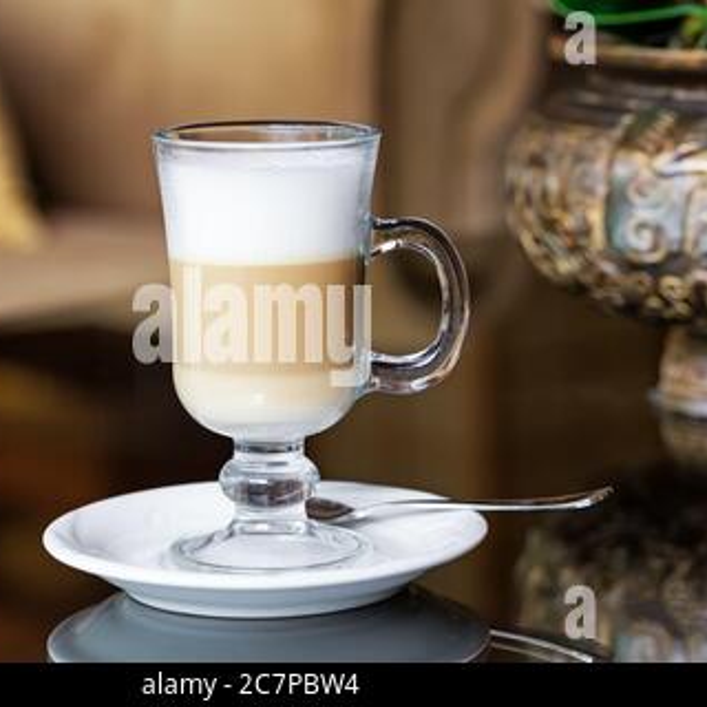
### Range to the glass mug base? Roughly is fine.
1001 mm

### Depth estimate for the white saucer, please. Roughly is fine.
1064 mm

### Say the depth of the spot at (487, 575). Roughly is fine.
1029 mm

